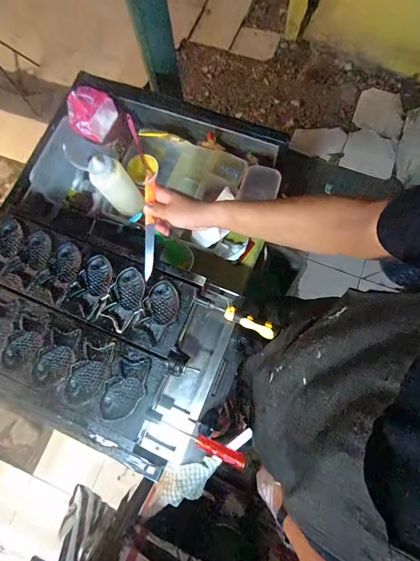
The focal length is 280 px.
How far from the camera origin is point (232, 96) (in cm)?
166.6

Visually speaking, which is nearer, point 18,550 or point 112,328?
point 112,328

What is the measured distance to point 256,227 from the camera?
1.600ft

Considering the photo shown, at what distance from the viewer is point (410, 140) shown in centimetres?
164.3

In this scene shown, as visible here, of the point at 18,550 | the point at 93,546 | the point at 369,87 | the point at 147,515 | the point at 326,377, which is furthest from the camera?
the point at 369,87

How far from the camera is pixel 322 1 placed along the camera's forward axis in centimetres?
150.0

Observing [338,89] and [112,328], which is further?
[338,89]

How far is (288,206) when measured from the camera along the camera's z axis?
457 mm

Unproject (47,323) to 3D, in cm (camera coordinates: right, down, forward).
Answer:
(-33.7, 8.8, 58.6)

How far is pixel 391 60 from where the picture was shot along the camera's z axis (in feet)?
5.346

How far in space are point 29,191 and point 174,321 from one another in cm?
52.4

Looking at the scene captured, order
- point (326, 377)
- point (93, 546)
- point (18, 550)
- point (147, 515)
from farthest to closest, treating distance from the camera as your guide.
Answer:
1. point (18, 550)
2. point (147, 515)
3. point (93, 546)
4. point (326, 377)

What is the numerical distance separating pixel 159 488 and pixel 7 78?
7.182 ft

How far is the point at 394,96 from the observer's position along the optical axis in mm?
1662

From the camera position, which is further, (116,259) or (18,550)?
(18,550)

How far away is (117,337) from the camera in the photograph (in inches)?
22.34

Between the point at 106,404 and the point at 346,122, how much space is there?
1823mm

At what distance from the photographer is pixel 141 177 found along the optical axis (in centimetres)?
86.2

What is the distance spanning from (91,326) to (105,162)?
0.371 m

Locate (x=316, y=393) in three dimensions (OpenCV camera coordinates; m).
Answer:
(0.112, 0.118, 0.297)

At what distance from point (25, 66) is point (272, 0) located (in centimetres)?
161.1

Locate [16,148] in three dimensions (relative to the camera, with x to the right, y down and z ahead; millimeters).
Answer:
(-1272, -864, 1857)

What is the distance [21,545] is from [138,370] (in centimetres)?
147.1
